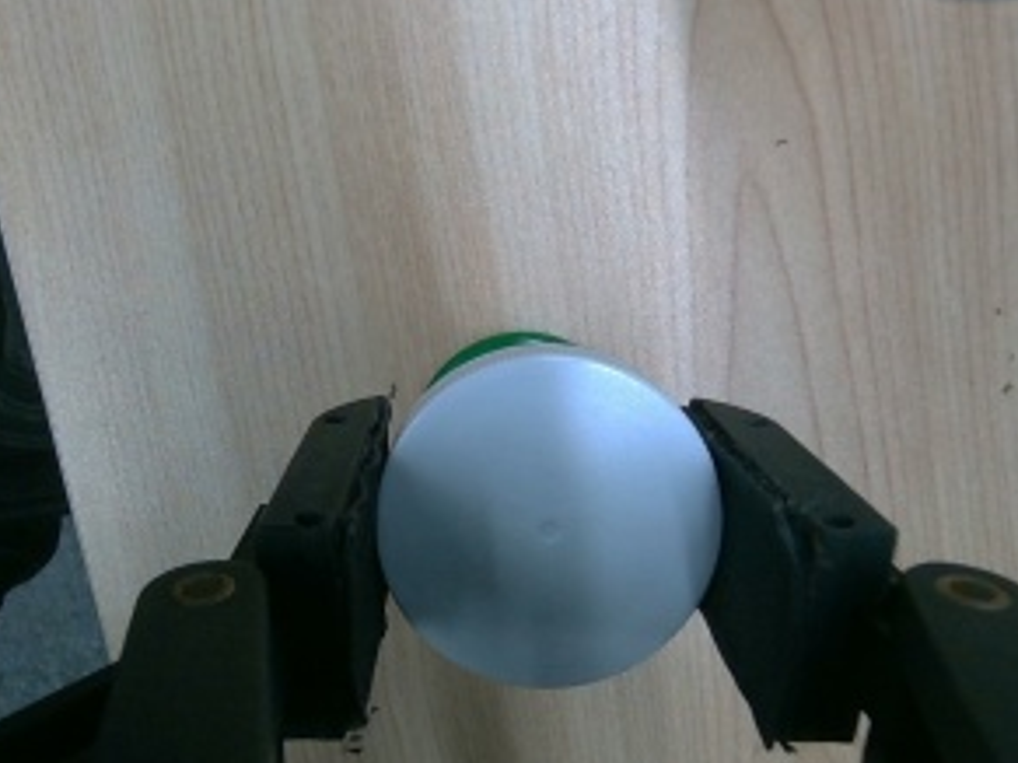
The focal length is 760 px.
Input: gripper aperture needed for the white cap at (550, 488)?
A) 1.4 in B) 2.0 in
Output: A
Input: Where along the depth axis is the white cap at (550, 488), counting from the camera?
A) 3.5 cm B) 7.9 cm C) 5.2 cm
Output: B
